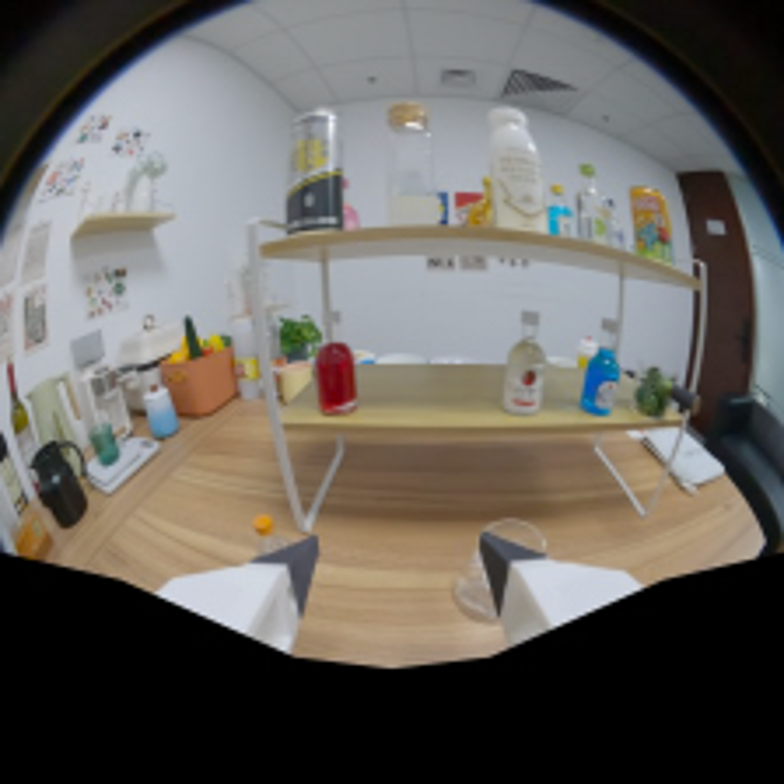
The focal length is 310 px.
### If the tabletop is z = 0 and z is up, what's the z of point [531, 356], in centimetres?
around 22.0 cm

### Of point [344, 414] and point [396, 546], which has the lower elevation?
point [396, 546]

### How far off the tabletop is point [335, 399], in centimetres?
around 17.7 cm

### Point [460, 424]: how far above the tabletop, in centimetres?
around 16.0 cm

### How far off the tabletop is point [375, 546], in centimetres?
around 0.0 cm

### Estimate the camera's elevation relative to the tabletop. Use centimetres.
around 28.7 cm

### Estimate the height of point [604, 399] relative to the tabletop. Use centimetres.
around 18.0 cm

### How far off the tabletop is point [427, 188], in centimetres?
around 37.1 cm

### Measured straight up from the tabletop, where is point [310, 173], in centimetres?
around 39.2 cm

